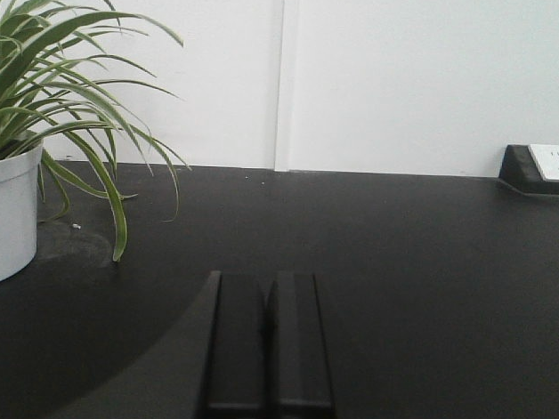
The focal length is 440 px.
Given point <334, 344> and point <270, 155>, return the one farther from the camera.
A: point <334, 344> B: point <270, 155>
B: point <270, 155>
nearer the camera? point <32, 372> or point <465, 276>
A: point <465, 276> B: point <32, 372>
B: point <32, 372>
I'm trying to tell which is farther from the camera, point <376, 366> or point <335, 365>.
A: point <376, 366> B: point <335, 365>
A: point <376, 366>
